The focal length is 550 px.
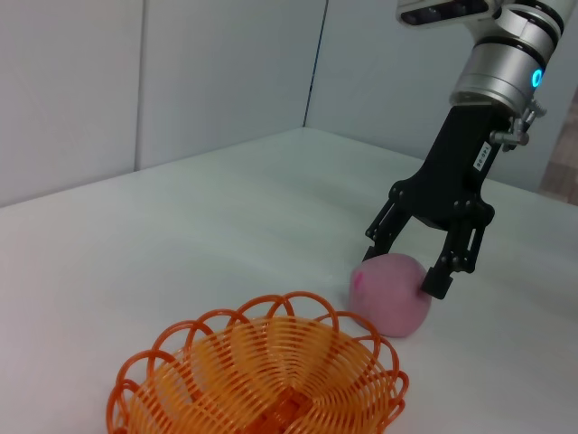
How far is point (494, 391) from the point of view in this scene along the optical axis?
363 millimetres

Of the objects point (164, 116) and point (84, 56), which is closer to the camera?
point (84, 56)

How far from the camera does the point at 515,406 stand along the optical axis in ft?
1.153

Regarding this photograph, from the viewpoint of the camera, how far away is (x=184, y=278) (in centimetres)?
43.0

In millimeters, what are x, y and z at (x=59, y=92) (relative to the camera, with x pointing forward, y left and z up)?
(494, 198, 113)

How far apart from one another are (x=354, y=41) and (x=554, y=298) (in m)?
0.503

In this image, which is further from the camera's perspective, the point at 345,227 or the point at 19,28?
the point at 345,227

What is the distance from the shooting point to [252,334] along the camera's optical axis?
33.0cm

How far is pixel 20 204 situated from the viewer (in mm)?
502

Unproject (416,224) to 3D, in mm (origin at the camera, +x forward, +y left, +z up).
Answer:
(603, -147, -5)

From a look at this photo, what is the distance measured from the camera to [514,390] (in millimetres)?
366

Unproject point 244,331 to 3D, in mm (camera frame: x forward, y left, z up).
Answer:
(325, 23, -66)

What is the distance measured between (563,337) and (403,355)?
0.482 ft

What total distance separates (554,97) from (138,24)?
54.4cm

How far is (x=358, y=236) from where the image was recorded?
1.803 feet

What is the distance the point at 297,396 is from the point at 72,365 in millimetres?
132

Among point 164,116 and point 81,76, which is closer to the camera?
point 81,76

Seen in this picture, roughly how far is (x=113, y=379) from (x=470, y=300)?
295 millimetres

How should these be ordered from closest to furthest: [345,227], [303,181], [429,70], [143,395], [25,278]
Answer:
[143,395] < [25,278] < [345,227] < [303,181] < [429,70]

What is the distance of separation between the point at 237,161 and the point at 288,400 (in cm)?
43.7

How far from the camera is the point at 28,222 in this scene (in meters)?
0.474

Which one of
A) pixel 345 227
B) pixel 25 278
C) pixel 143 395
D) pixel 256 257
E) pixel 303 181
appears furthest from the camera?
pixel 303 181

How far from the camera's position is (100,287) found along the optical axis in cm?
40.1
